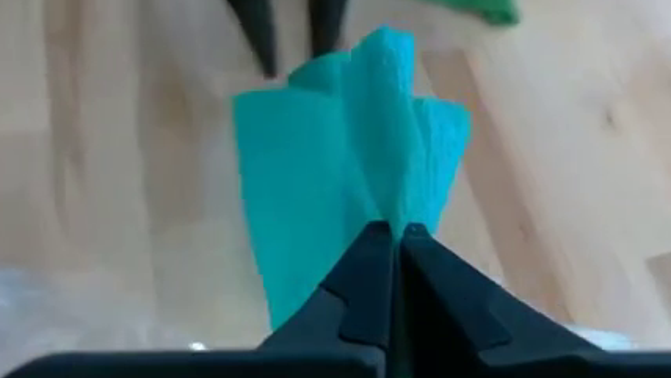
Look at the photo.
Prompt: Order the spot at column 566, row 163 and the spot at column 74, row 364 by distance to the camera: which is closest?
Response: The spot at column 74, row 364

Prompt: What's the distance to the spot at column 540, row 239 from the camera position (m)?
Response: About 0.285 m

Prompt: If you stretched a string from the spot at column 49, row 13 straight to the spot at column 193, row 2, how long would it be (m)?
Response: About 0.084 m

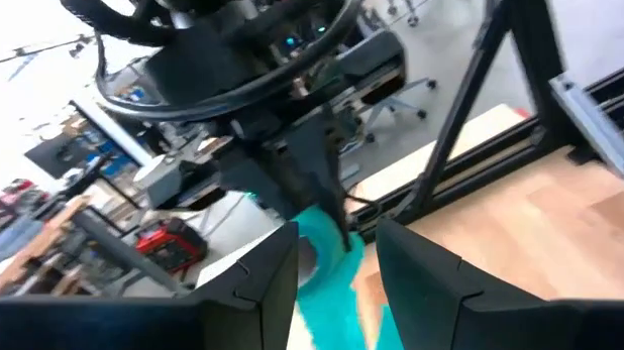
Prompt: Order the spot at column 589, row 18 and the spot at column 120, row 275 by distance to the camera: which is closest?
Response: The spot at column 589, row 18

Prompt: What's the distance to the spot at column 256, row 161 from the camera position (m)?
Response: About 0.190 m

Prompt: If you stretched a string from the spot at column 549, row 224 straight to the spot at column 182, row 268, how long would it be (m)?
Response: About 2.625 m

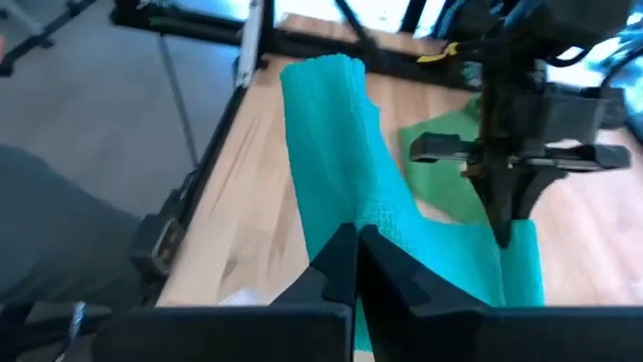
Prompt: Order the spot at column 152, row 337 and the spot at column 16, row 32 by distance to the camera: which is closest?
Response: The spot at column 152, row 337

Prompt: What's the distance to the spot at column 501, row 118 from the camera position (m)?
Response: About 0.275 m

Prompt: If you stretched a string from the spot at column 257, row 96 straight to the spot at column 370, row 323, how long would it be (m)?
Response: About 0.492 m

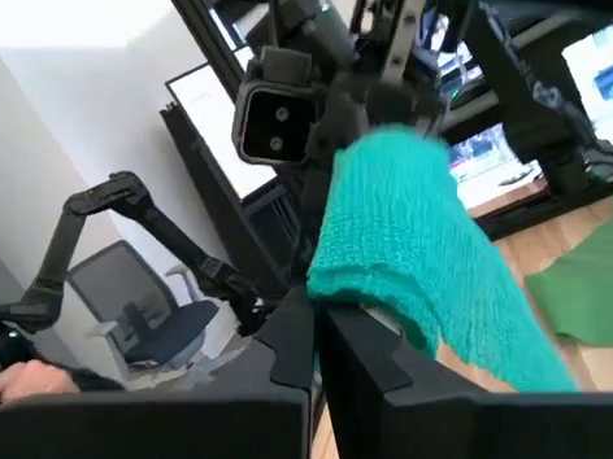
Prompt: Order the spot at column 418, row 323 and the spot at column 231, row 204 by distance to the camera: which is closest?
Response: The spot at column 418, row 323

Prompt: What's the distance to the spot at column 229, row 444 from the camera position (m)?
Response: About 0.036 m

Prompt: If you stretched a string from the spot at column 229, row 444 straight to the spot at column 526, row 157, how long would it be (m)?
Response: About 0.675 m

